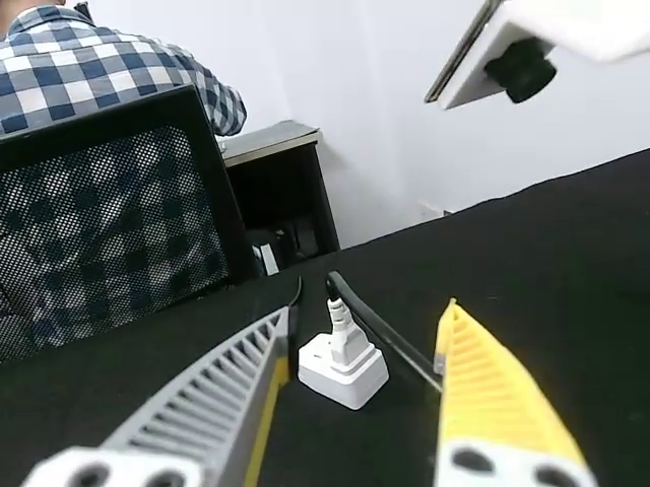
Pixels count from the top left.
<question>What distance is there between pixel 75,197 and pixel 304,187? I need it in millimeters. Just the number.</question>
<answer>1085</answer>
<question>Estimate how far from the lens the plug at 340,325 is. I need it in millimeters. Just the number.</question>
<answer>219</answer>
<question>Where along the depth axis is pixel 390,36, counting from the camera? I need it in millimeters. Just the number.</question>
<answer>1399</answer>
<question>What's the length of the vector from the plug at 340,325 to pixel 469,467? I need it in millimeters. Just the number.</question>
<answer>140</answer>
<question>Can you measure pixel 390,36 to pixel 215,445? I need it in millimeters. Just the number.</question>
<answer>1491</answer>
